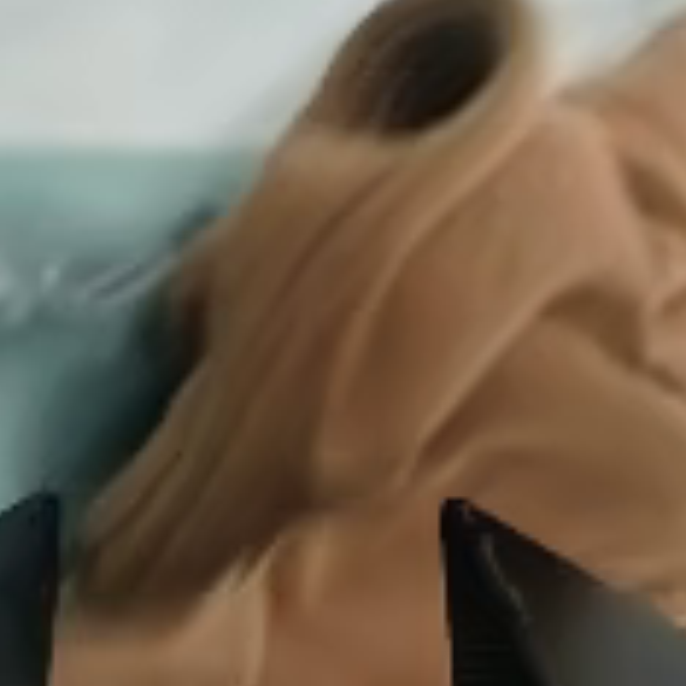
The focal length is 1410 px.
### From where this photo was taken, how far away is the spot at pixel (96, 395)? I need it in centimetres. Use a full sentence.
The estimated depth of the spot at pixel (96, 395) from the camera is 21.0 centimeters.

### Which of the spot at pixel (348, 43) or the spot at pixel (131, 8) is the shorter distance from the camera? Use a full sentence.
In the depth comparison of the spot at pixel (348, 43) and the spot at pixel (131, 8), the closer one is the spot at pixel (131, 8).

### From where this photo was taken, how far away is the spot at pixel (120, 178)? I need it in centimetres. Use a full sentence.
Relative to the camera, the spot at pixel (120, 178) sits at a depth of 20.1 centimeters.

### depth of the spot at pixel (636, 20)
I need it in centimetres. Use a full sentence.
The spot at pixel (636, 20) has a depth from the camera of 33.0 centimeters.

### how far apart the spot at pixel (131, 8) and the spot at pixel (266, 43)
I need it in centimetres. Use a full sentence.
The spot at pixel (266, 43) lies at a distance from the spot at pixel (131, 8) of about 3.2 centimeters.

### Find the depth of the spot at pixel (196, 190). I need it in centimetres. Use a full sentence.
The z-distance from the camera to the spot at pixel (196, 190) is 21.5 centimeters.

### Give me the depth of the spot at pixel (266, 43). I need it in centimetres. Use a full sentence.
The photo places the spot at pixel (266, 43) at a depth of 21.8 centimeters.

